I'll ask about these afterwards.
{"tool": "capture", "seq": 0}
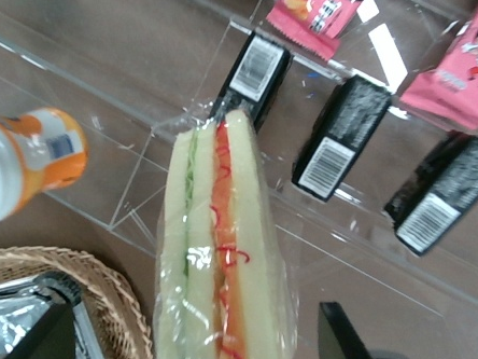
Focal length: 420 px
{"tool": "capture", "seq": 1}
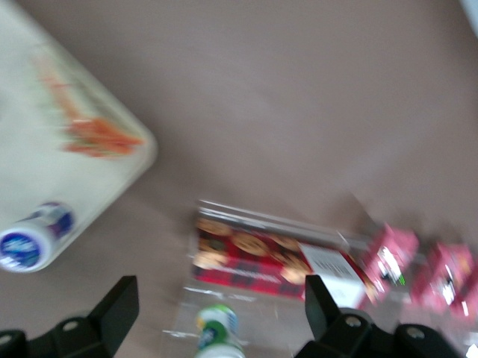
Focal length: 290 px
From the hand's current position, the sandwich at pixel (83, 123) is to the left.
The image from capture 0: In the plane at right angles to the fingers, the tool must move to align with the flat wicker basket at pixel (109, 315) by 107 mm to the left and 127 mm down.
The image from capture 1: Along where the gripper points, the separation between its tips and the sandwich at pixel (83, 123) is 220 mm.
